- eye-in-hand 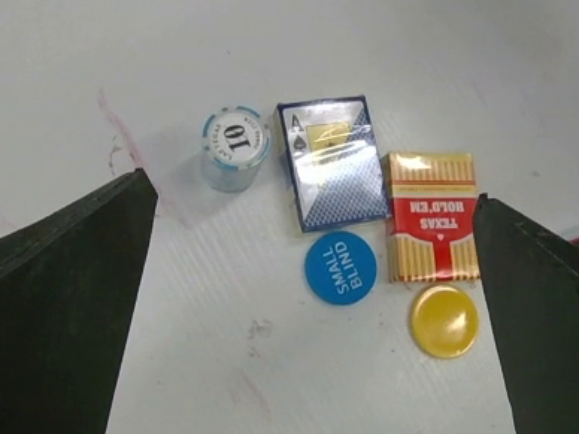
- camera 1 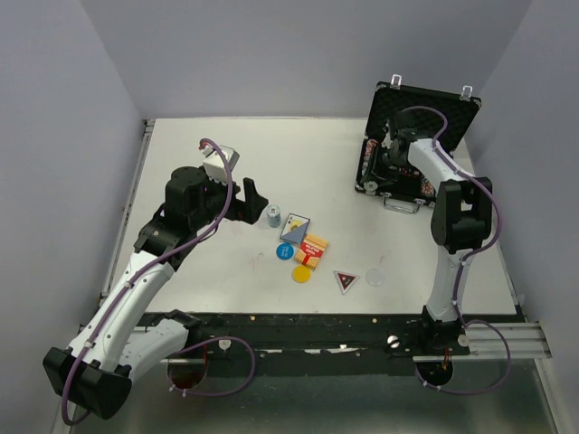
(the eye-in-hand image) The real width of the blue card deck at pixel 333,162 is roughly 2.5 inches.
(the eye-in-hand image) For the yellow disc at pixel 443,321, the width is 2.0 inches.
